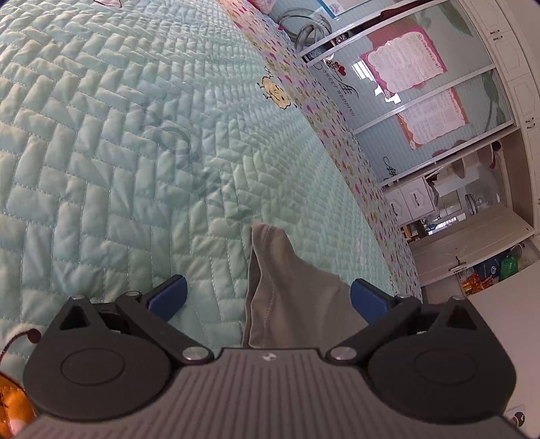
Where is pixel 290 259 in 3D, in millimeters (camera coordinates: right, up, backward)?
(16, -34, -220)

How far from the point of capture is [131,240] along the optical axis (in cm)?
11.6

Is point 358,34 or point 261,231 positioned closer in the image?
point 261,231

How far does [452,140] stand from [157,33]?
231.4 centimetres

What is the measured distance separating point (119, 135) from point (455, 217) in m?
3.91

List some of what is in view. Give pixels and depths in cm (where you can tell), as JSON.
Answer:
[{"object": "grey garment", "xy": [287, 304], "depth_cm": 19.2}, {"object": "bed stand sliding glass doors", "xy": [422, 101]}]

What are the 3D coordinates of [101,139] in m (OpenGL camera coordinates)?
(-0.100, 0.048, -0.117)

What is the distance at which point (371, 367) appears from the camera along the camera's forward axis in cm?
5.2

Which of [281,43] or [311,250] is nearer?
[311,250]

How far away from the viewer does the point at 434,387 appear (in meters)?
0.04

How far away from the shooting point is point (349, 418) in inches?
1.49

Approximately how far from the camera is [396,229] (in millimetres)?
1154

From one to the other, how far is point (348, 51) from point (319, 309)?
2.08 m

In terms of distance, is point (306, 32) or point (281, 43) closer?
point (281, 43)

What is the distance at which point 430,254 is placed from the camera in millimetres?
2624

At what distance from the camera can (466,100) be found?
1456 millimetres

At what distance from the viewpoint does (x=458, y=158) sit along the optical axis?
1737mm

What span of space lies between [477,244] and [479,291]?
546 millimetres
